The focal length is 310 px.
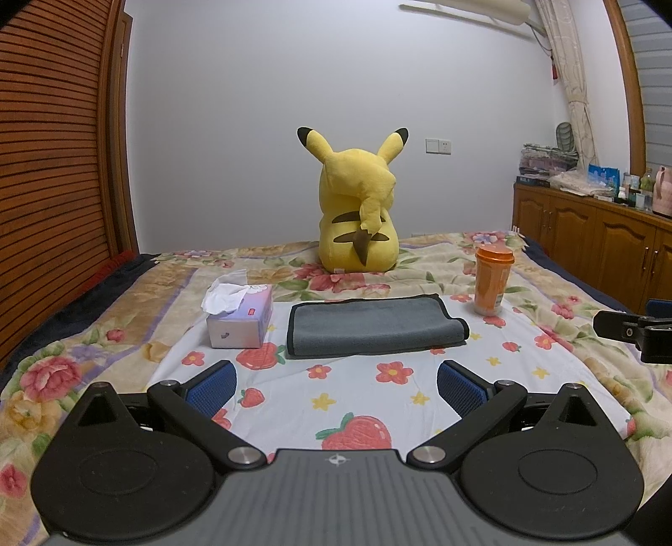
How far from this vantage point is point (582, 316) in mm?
595

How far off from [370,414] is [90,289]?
2.499ft

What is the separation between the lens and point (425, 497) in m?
0.047

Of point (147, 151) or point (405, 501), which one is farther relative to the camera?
point (147, 151)

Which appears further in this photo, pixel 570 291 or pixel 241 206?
pixel 241 206

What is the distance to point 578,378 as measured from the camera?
37.0 cm

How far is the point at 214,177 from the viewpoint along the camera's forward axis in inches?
66.24

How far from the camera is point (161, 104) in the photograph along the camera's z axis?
4.754 feet

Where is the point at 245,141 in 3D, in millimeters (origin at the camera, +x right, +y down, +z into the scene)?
(-549, -875, 1625)

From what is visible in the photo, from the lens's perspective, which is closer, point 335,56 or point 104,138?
point 104,138

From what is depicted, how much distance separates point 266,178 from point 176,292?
3.923 ft

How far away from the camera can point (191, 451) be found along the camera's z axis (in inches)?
2.21

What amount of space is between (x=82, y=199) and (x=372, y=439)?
930 millimetres

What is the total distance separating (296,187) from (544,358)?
1.625 m

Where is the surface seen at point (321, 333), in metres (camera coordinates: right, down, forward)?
(-0.029, 0.069, 0.504)

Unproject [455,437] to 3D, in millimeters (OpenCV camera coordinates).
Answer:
(27, 35, 65)

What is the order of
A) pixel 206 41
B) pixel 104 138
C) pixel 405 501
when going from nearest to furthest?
1. pixel 405 501
2. pixel 104 138
3. pixel 206 41

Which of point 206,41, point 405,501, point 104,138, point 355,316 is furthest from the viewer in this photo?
point 206,41

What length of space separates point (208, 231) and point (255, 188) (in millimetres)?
401

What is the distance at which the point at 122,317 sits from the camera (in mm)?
571

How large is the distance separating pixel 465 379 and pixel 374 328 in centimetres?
42.2

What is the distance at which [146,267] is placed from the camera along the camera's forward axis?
85.3cm

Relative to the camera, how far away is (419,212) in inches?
74.69
